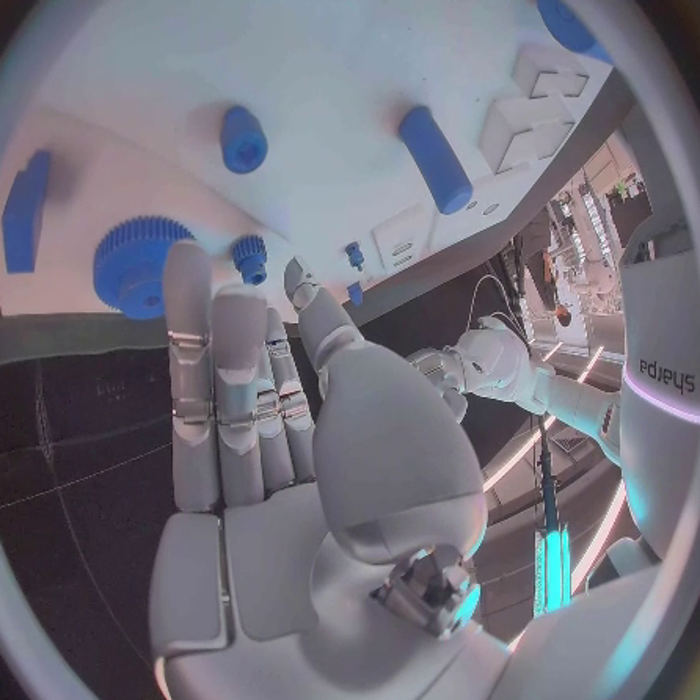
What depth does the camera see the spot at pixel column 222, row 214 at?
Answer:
Roughly 8.8cm.
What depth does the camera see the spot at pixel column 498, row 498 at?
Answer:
Roughly 246.4cm.
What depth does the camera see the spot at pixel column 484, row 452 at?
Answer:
Roughly 128.6cm.
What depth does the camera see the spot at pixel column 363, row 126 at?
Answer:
Roughly 6.8cm.
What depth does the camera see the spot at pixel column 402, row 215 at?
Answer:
Roughly 16.9cm.
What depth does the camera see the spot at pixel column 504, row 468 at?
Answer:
Roughly 216.8cm.
